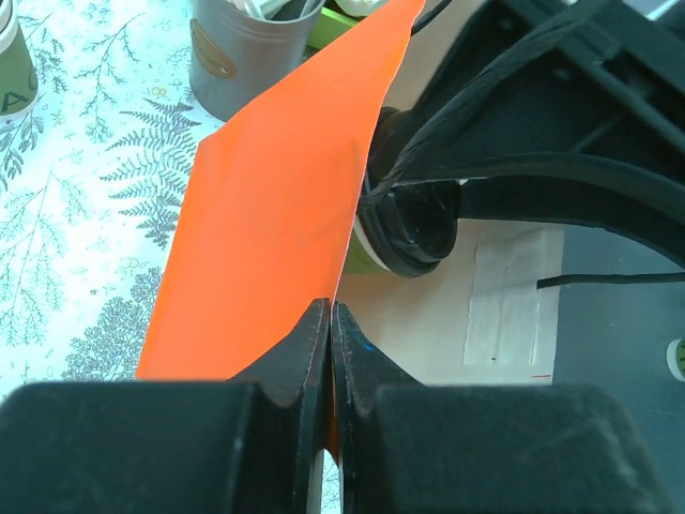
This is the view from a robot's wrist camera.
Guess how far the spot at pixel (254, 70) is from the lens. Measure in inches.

~14 inches.

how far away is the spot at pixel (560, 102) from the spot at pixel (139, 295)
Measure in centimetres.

~37 centimetres.

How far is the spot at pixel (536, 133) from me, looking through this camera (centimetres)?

~14 centimetres.

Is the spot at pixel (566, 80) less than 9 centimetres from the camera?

No.

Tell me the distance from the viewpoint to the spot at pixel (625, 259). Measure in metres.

~0.62 metres.

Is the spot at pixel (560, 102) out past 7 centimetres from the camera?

Yes.

